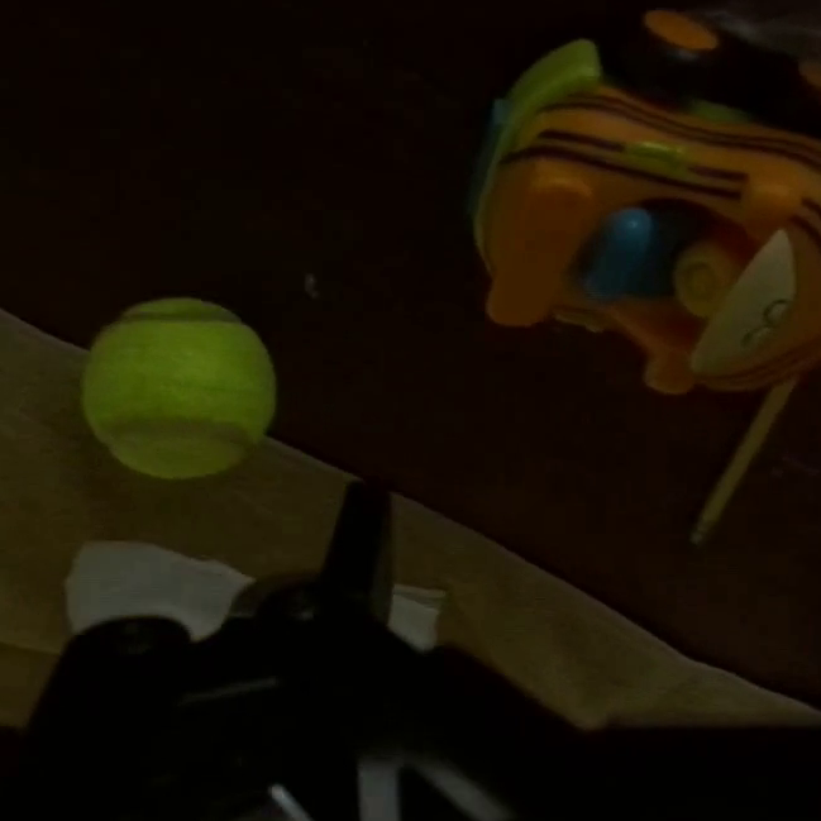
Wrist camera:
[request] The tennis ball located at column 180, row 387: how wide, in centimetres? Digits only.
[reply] 6.0
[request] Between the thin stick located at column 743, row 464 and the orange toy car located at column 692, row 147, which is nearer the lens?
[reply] orange toy car
